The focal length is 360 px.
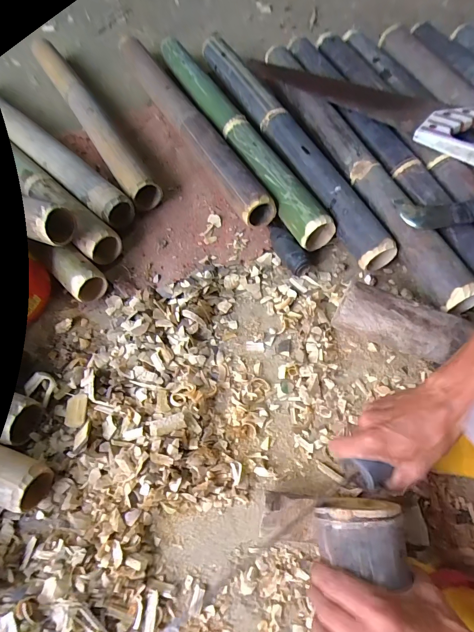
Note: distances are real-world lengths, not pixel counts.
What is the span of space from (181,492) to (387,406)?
24.4 cm

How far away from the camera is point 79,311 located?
0.54m

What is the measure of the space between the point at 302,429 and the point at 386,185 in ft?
1.24

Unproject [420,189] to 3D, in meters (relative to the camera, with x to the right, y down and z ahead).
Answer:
(0.275, -0.190, 0.531)

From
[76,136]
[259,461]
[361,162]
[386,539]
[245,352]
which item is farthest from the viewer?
[76,136]

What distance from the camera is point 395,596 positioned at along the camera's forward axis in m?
0.28

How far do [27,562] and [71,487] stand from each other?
0.262ft

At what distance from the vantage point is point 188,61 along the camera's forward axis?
2.554 feet

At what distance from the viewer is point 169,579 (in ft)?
1.24

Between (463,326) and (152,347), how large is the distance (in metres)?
0.40

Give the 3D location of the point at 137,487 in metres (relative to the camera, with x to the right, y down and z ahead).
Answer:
(-0.114, 0.196, 0.407)

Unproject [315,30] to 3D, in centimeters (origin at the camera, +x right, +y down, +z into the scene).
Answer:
(19.8, -72.2, 89.7)

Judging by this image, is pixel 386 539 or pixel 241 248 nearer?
pixel 386 539

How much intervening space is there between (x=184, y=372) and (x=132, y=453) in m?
0.12

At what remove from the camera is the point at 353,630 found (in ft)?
0.87

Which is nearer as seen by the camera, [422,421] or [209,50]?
[422,421]

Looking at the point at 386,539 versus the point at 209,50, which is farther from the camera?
the point at 209,50

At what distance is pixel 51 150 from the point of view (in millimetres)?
639

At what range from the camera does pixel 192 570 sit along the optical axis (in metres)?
0.38

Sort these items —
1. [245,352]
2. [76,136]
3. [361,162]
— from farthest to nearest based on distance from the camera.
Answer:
[76,136] > [361,162] > [245,352]

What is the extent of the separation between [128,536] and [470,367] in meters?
0.39

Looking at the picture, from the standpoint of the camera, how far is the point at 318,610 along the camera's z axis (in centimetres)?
28.9

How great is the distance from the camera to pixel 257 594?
0.37 metres
